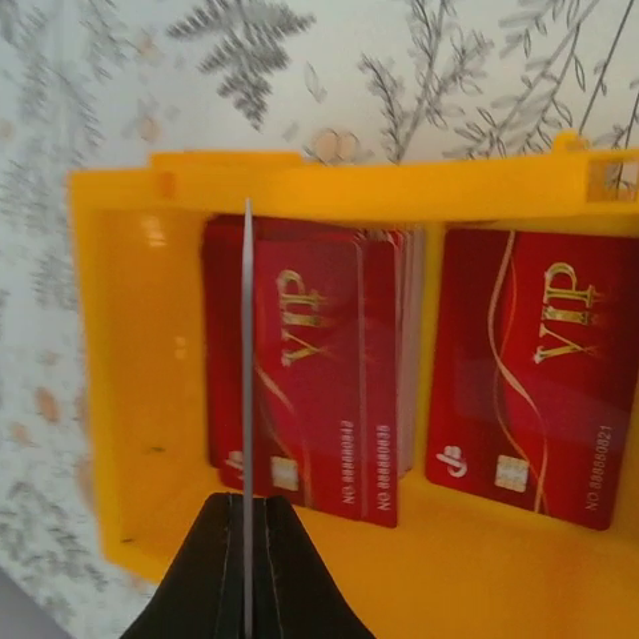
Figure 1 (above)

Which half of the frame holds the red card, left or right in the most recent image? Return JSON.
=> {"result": "right"}
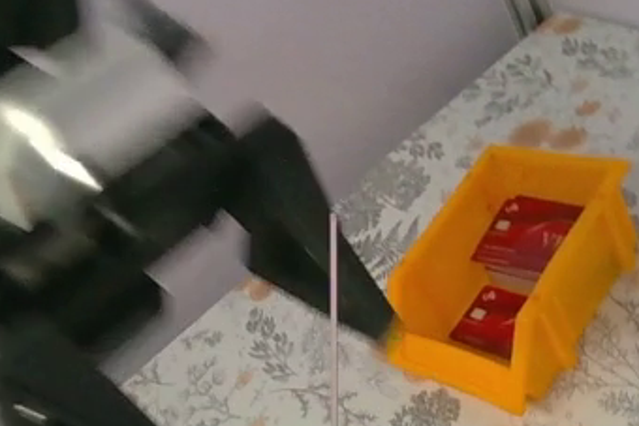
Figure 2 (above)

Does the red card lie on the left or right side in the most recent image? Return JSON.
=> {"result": "right"}
